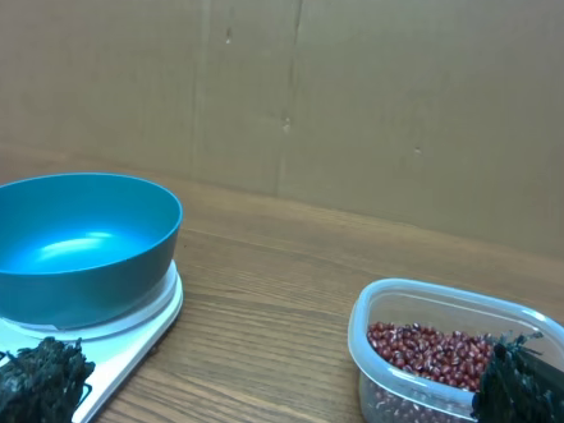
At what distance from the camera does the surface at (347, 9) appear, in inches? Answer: Around 21.1 in.
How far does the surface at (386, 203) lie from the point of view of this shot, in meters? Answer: 0.613 m, roughly.
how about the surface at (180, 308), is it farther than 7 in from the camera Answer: Yes.
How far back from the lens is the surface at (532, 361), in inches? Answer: The surface at (532, 361) sits about 3.2 in away.
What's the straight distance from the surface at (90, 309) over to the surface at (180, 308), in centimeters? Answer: It's about 11.1 cm.
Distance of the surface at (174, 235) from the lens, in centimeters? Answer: 31.9 cm from the camera.
